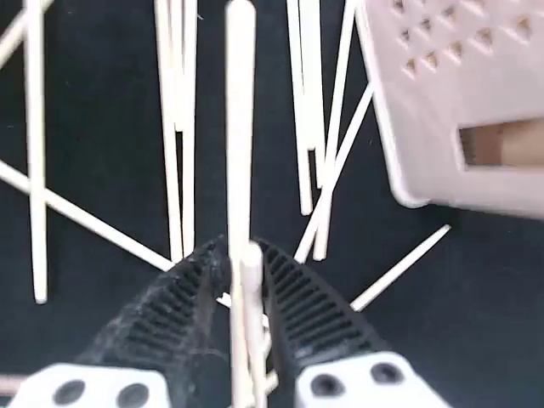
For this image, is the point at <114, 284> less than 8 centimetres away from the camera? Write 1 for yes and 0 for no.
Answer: 0
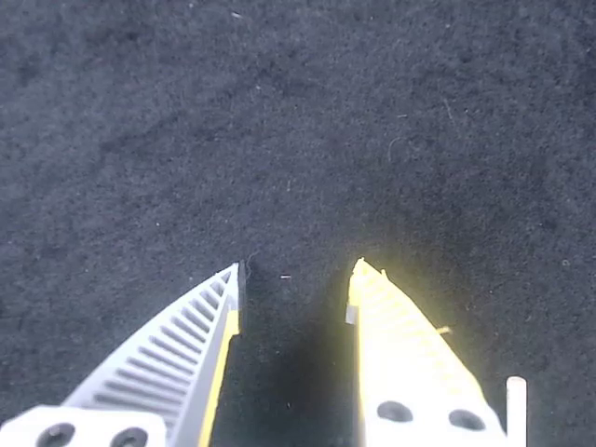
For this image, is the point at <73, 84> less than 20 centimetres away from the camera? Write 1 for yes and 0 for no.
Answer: 1
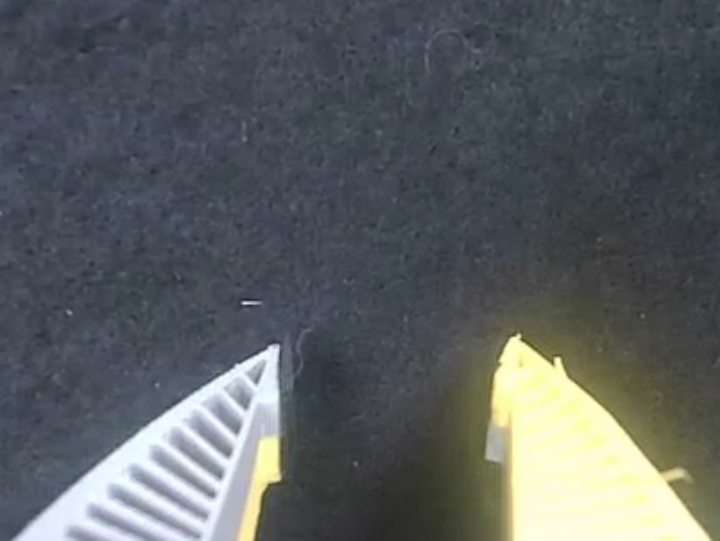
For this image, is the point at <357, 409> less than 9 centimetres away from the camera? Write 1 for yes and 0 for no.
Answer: 0
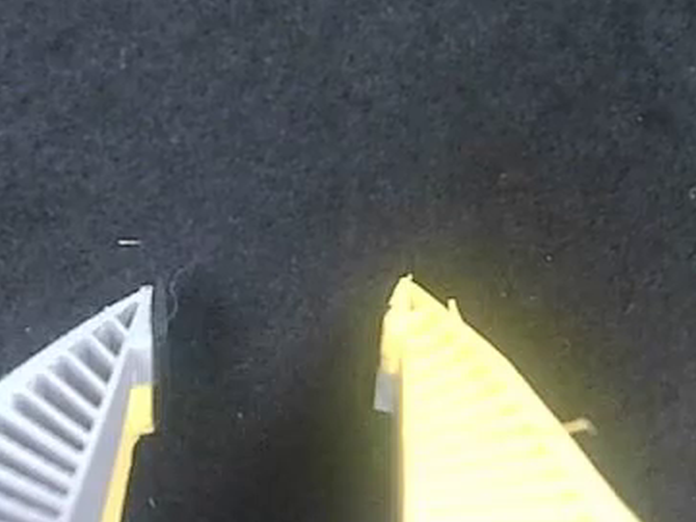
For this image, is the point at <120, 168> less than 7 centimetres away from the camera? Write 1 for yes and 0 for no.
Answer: 0
